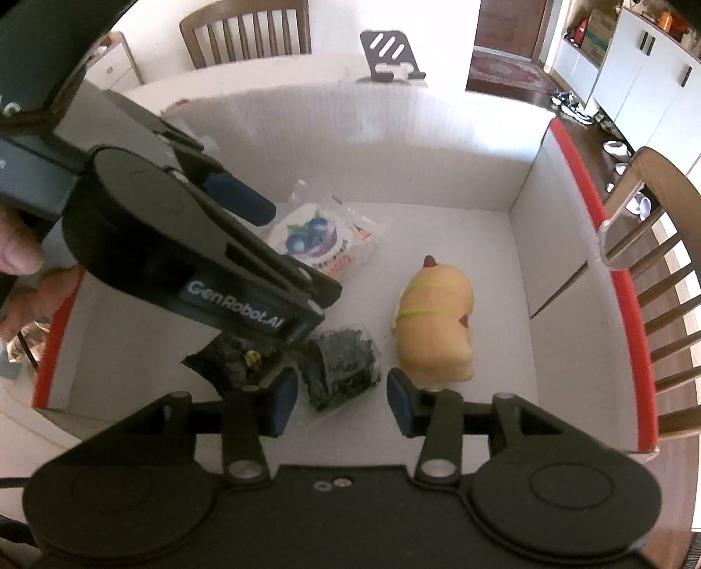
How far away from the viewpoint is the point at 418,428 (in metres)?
0.096

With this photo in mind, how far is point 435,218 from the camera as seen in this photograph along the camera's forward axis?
23.9 centimetres

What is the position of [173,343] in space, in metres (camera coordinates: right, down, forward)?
(-0.116, 0.030, 0.202)

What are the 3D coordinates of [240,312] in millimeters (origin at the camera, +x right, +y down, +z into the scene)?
(-28, 3, 86)

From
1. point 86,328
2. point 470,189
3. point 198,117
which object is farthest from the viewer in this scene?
point 470,189

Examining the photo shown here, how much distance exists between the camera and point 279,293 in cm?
9.2

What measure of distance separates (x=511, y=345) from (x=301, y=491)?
18.7 cm

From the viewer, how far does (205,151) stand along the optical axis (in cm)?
20.1

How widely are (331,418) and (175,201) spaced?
148mm

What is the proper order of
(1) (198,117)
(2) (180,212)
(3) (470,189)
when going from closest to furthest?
1. (2) (180,212)
2. (1) (198,117)
3. (3) (470,189)

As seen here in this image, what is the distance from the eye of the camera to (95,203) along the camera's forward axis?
4.9 centimetres

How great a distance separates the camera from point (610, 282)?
112 mm

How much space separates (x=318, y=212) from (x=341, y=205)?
4.7 cm

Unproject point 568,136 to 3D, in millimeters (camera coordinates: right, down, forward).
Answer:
(135, -98, 143)

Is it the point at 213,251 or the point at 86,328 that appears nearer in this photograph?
the point at 213,251

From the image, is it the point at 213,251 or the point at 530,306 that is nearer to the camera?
the point at 213,251

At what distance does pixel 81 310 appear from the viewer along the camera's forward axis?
125 millimetres

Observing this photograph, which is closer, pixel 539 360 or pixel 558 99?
pixel 539 360

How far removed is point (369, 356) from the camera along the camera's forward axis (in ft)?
0.580

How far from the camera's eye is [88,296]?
0.131 metres

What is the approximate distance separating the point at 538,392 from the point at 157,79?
1442mm

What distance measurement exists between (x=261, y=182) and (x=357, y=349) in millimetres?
146

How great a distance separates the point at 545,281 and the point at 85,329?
26.8 centimetres
